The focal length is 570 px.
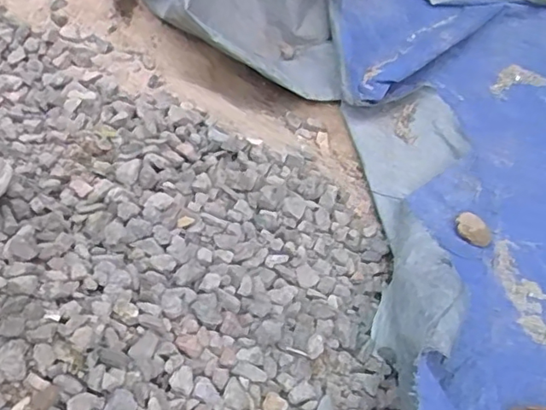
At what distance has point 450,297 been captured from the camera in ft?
2.515

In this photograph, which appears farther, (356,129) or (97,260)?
(356,129)

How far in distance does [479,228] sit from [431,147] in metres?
0.195

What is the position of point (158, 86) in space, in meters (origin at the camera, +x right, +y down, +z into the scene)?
(-0.209, -0.215, 1.047)

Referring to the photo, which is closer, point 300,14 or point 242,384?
point 242,384

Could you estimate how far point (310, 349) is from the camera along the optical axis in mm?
770

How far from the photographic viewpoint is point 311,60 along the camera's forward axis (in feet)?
3.977

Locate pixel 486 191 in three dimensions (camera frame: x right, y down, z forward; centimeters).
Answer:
(39.6, -2.5, 106.4)

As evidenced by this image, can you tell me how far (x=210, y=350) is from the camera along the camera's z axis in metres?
0.730

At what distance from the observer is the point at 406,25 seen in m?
1.290

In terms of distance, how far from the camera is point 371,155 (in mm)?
1089

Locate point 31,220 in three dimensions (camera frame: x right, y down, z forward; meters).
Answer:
(-0.321, 0.021, 0.760)

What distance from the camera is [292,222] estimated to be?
0.915m

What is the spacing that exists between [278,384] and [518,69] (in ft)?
2.937

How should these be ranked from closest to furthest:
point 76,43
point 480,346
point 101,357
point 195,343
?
point 101,357 < point 195,343 < point 480,346 < point 76,43

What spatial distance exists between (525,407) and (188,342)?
49.0 centimetres

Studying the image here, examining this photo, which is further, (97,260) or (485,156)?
(485,156)

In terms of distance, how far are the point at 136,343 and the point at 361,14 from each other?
0.880m

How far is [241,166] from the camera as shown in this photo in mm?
967

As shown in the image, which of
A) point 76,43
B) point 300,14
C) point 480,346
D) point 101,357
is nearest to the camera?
point 101,357

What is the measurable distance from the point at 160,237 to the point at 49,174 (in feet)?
0.617

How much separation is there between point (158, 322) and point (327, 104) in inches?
24.67

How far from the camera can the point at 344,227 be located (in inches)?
37.97
